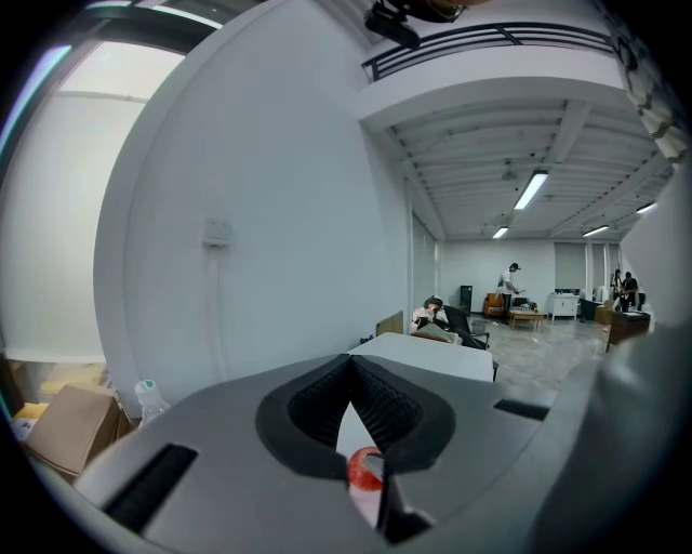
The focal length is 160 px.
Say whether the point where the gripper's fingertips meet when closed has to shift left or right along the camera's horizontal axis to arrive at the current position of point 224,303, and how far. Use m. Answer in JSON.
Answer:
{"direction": "left", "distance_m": 0.418}

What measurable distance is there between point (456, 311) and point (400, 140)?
85.82 inches

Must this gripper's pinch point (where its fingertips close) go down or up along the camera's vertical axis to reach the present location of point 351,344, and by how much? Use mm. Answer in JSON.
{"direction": "down", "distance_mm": 398}

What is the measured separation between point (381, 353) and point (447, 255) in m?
5.408

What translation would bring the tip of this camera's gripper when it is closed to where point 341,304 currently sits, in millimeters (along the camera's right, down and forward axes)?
(-50, 111, 820)

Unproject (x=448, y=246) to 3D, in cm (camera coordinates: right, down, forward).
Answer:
(335.2, -101.4, 493.9)

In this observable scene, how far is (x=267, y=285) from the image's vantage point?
58.4cm

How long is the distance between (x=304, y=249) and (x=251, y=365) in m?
0.527

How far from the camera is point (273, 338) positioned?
0.597 meters

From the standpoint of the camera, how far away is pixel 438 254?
4.917m

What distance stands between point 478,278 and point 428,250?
92.29 inches

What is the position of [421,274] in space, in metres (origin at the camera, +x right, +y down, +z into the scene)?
(1.533, -0.042, 3.266)

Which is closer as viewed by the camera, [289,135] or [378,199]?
[289,135]

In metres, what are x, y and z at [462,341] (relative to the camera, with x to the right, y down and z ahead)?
(1.182, 0.678, 1.428)

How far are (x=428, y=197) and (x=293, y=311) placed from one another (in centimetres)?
296.0

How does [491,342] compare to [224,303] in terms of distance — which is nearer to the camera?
[224,303]

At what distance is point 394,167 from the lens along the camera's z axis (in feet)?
5.182

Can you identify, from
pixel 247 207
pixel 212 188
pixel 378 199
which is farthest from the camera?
pixel 378 199

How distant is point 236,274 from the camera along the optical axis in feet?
1.613

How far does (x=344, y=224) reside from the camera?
0.940m

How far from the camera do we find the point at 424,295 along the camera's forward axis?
366.0 cm

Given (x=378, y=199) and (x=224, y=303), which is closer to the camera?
(x=224, y=303)

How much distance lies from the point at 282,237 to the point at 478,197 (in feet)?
11.334

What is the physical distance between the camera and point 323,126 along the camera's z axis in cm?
74.8

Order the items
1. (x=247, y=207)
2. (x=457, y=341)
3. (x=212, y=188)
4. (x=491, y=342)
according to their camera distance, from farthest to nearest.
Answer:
(x=491, y=342) → (x=457, y=341) → (x=247, y=207) → (x=212, y=188)

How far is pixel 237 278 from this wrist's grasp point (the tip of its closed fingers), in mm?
548

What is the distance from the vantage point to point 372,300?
1.229m
